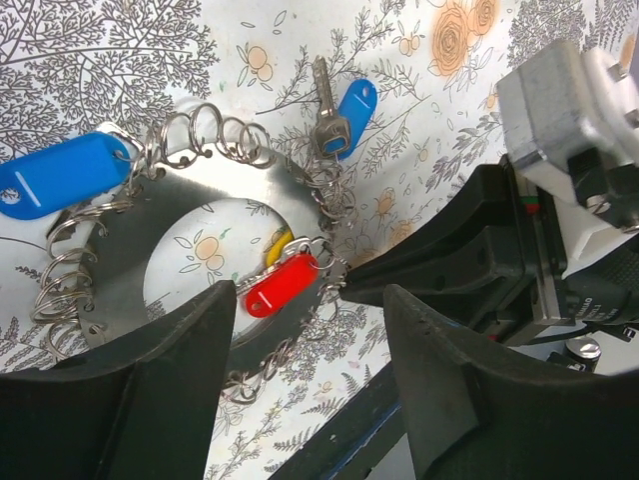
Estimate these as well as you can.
Operator: The blue tag at pixel (x=56, y=177) is staying where it is; to get the silver key at pixel (x=331, y=132) there, must it go farther from the camera or closer to it?
Robot: closer
Operator: To bring the red-tagged key at pixel (x=294, y=277) over to the silver key at pixel (x=331, y=132), does the robot need to move it down or up in the image?
Robot: up
Operator: Which way across the photo must the red-tagged key at pixel (x=294, y=277) be dragged so that it reaches the blue tag at pixel (x=56, y=177)? Answer right or left.
Robot: left
Operator: Someone wants to drag the silver key at pixel (x=331, y=132) to the blue tag at pixel (x=56, y=177). Do they drag it right or left in the picture?
Robot: left
Operator: When the yellow tag at pixel (x=287, y=237) is the comparison point, does the blue tag at pixel (x=56, y=177) sit farther from the camera or closer to it?
Robot: closer
Operator: Where the blue tag at pixel (x=56, y=177) is the reference, is the yellow tag at pixel (x=287, y=237) right or left of it in the photo?
Robot: right
